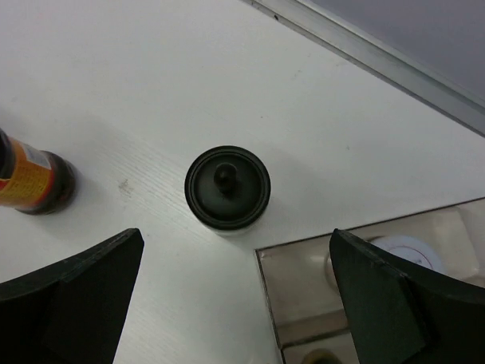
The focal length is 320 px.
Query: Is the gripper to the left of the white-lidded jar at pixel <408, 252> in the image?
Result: Yes.
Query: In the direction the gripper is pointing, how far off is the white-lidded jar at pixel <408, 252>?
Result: 3.2 cm.
